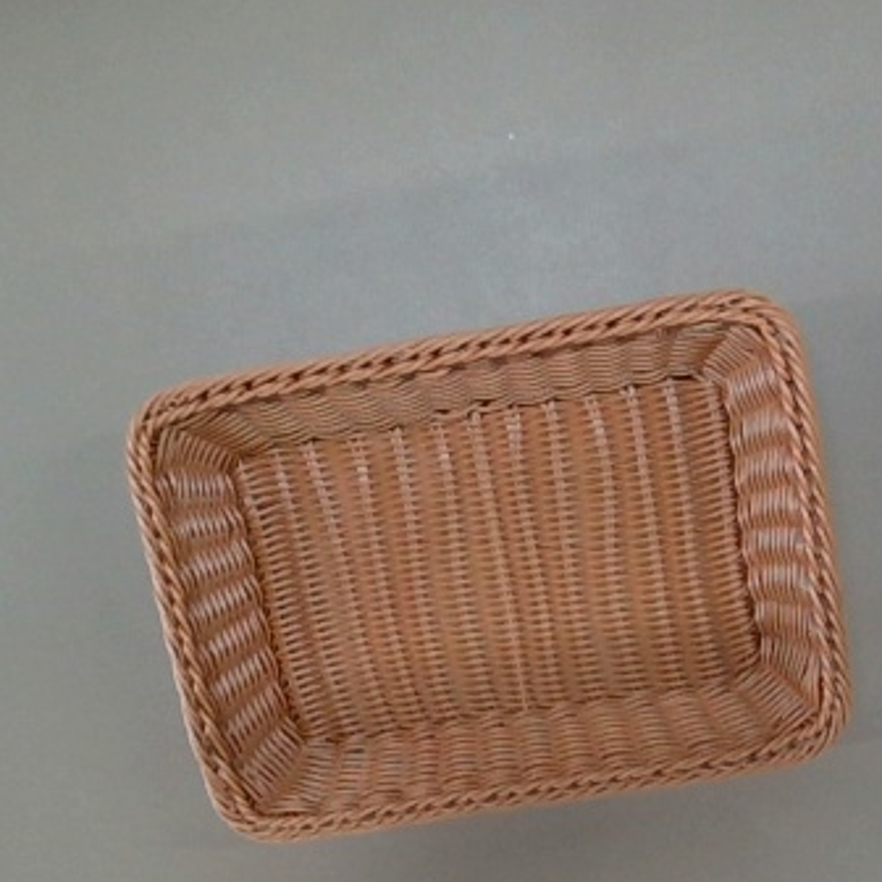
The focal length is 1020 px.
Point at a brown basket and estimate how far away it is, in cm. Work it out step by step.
Position in the image: (515, 565)
Edges: (167, 626), (824, 514)
Span in the image = sqrt((824 - 167)^2 + (626 - 514)^2) = 666 px
Real span: about 34.3 cm
Depth = focal length * real span / span in the image = 1020 * 34.3 / 666 = 52.5 cm
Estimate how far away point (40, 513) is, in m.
0.58
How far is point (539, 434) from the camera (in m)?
0.57
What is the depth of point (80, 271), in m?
0.56
